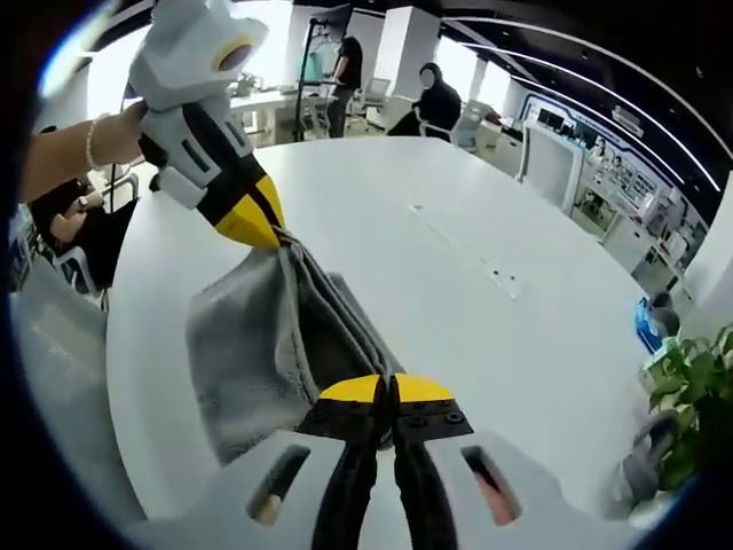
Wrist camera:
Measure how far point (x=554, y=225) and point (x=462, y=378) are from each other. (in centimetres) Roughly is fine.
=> 60cm
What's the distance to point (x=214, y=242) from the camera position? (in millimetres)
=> 312mm
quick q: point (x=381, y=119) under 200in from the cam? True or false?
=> true
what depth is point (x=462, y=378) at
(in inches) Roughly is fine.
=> 9in
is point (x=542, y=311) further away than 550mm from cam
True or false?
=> false
